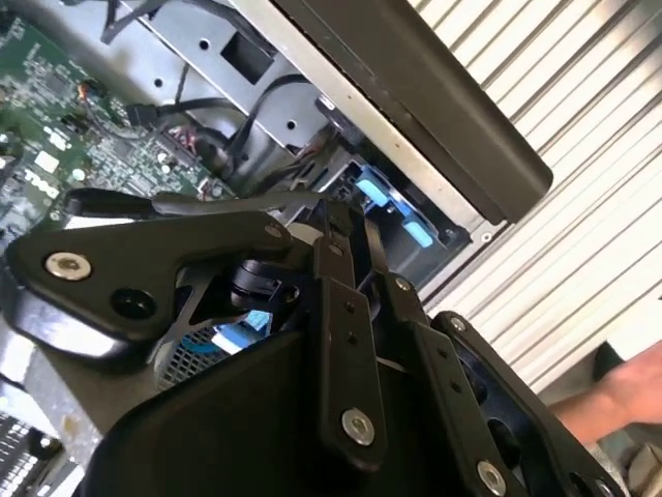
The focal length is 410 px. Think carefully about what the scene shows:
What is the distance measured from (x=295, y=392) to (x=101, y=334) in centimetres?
3.3

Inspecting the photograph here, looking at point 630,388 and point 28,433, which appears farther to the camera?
point 630,388

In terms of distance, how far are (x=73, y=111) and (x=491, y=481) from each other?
340 mm

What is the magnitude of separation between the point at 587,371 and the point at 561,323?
10.36 inches

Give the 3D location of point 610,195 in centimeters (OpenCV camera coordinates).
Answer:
(25.4, -4.7, 36.5)

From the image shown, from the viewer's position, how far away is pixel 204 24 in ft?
0.694

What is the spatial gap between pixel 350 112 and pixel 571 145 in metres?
0.272

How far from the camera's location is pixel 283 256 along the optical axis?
4.26 inches

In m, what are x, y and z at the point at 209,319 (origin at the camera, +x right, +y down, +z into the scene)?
(-0.029, 0.017, 0.098)

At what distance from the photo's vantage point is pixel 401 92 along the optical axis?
164 mm

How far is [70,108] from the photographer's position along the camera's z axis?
29.3 centimetres

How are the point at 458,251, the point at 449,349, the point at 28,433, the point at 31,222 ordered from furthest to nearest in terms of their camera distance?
the point at 28,433 → the point at 31,222 → the point at 458,251 → the point at 449,349

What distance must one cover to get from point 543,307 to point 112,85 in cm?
42.7

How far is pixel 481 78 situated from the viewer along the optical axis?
326mm

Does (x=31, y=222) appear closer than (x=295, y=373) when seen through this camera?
No

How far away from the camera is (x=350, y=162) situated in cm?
18.8

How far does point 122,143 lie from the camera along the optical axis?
303 millimetres

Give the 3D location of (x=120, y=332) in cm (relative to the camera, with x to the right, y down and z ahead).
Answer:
(-3.2, 1.3, 6.3)

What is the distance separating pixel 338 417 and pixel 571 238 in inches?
15.30

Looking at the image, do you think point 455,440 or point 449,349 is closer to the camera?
point 455,440

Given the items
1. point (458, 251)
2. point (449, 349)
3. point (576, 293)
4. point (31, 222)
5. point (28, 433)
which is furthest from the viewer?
point (576, 293)

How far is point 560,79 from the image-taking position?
12.96 inches

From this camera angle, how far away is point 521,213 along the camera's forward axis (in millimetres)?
185
